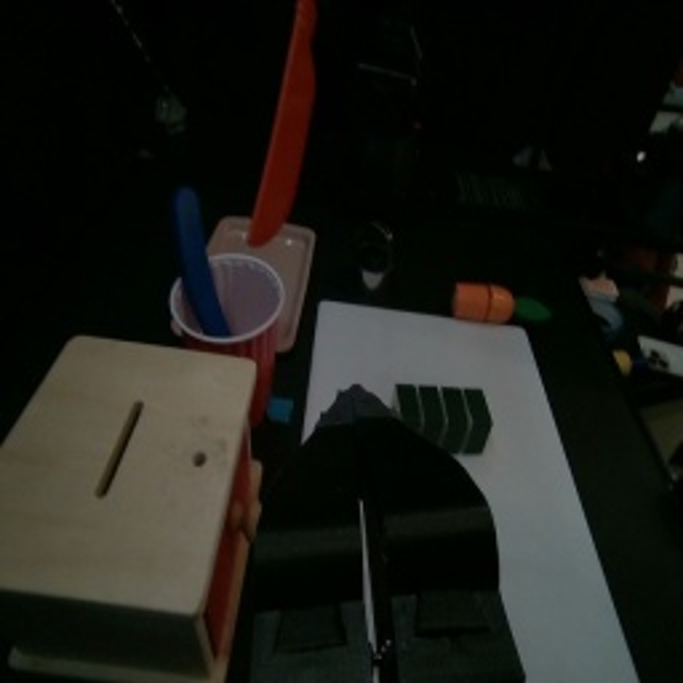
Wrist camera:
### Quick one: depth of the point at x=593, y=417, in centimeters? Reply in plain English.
The distance from the camera to the point at x=593, y=417 is 46.8 cm.

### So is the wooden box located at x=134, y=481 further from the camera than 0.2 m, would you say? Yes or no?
yes

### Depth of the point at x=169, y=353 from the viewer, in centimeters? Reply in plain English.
The camera sees the point at x=169, y=353 at a depth of 31.3 cm.

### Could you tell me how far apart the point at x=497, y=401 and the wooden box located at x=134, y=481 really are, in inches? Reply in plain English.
From the point at x=497, y=401 to the wooden box located at x=134, y=481 it is 14.7 in.

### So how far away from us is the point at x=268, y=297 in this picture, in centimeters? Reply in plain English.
The camera sees the point at x=268, y=297 at a depth of 41.5 cm.

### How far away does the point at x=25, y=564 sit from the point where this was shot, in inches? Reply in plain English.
The camera sees the point at x=25, y=564 at a depth of 8.5 in.

